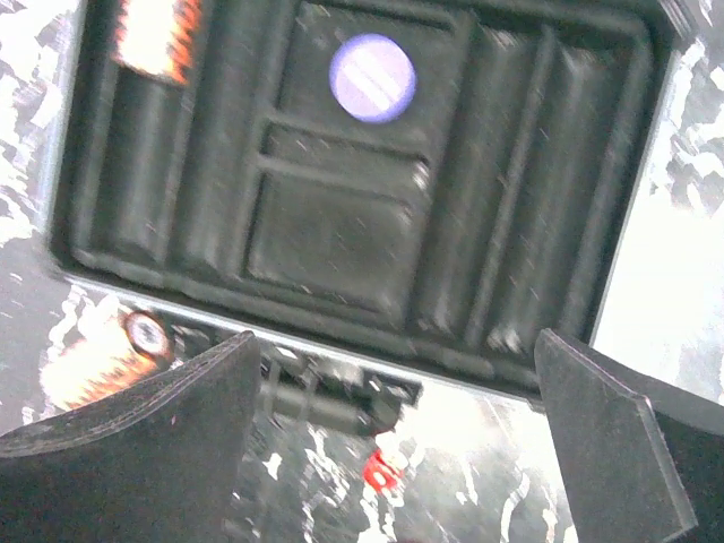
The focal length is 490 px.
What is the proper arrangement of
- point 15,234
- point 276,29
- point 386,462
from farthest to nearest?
1. point 15,234
2. point 386,462
3. point 276,29

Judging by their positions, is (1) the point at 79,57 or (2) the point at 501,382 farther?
(1) the point at 79,57

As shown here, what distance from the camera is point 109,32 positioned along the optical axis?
29.6 cm

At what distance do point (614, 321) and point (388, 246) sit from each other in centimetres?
14.4

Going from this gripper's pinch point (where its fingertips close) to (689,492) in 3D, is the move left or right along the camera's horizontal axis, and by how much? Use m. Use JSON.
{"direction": "right", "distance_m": 0.041}

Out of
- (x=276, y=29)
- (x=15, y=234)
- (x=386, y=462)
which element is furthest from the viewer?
(x=15, y=234)

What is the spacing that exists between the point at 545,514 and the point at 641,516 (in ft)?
0.838

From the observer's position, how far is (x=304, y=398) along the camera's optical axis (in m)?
0.302

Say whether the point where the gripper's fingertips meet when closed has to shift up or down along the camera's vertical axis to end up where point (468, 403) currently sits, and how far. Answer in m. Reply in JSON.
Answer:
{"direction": "down", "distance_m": 0.064}

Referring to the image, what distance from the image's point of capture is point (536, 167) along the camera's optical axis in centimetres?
27.0

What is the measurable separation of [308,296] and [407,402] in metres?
0.089

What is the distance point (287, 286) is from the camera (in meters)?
0.311

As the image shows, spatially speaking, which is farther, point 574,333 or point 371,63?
point 371,63

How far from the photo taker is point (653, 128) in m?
0.229

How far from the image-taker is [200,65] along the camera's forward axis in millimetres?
298

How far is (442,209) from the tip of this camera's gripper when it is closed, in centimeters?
14.4

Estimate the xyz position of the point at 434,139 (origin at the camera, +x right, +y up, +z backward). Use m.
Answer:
(0.041, 0.073, -0.272)

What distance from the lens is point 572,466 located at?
0.372ft

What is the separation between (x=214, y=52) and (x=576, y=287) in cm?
25.0

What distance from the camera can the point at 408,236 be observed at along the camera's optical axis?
279mm

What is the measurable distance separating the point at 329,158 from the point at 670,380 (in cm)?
24.5

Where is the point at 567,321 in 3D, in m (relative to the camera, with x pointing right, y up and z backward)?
(0.110, -0.027, -0.253)

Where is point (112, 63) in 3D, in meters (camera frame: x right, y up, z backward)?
(-0.144, 0.121, -0.299)

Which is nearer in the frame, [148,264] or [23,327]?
[148,264]

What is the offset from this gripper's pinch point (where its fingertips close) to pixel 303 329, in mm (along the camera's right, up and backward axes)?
(-37, -13, -128)

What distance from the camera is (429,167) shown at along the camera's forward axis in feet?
0.900

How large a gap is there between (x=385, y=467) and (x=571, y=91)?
24.9cm
